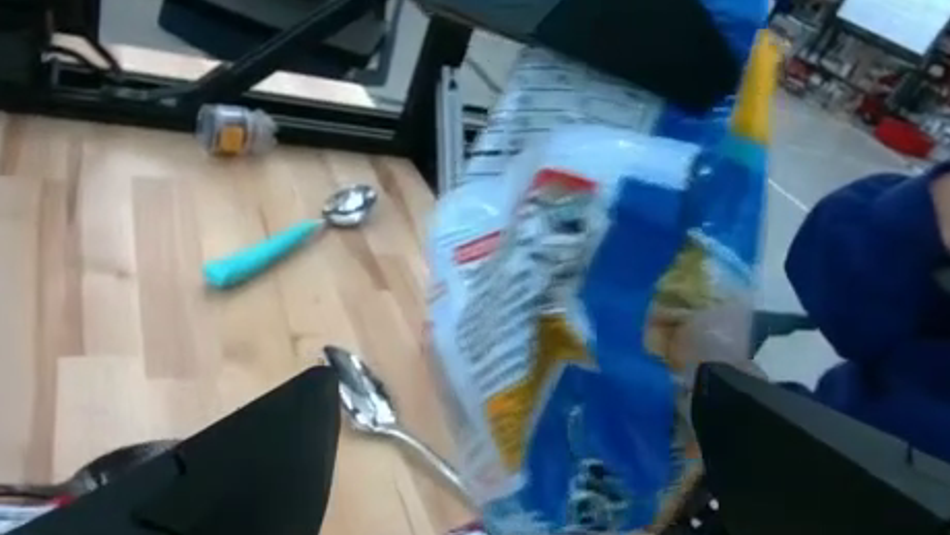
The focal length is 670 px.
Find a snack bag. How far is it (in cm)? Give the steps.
Location: (593, 236)
Opposite edges: (431, 271), (750, 299)
Span in pixels = √((750 − 431)² + (299 − 271)²) = 320 px
Physical span ≈ 5.8 cm
Distance from the camera = focal length × physical span / span in pixels = 670 × 5.8 / 320 = 12.1 cm
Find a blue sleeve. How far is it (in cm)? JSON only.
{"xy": [864, 259], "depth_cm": 47.0}
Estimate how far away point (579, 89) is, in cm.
12.8
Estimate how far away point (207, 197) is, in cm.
53.6
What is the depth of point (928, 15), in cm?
410.3
